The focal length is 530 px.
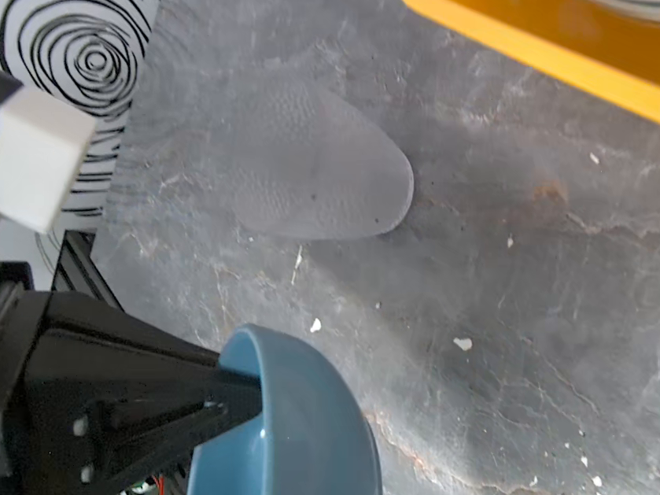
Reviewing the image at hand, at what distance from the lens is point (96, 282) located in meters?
0.625

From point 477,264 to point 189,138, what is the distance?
1.074ft

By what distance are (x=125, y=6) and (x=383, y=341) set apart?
0.501 metres

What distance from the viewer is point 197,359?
220 mm

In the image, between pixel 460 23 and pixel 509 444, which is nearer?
pixel 460 23

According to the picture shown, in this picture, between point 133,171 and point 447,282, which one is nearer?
point 447,282

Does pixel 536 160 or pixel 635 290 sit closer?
pixel 635 290

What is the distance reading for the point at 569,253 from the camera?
223 mm

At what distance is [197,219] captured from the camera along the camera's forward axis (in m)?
0.483

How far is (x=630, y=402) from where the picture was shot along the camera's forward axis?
19.4cm

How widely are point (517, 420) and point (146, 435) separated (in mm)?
158

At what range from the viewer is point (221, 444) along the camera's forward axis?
0.256 metres

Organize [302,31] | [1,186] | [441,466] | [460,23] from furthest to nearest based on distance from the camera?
[302,31], [441,466], [460,23], [1,186]

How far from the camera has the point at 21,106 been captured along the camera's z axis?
165mm

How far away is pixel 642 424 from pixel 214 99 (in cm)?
40.8

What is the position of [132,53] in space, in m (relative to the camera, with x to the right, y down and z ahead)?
(-0.206, -0.195, 0.662)

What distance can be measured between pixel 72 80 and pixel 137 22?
0.293 ft

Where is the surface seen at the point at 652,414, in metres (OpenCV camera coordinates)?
(0.129, 0.063, 0.186)

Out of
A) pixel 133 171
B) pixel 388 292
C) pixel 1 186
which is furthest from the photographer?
pixel 133 171

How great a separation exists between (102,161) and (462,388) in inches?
21.93

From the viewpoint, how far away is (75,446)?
7.82 inches

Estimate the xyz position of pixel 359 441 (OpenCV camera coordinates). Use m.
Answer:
(0.010, 0.055, 0.158)

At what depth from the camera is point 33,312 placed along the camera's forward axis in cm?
21.1
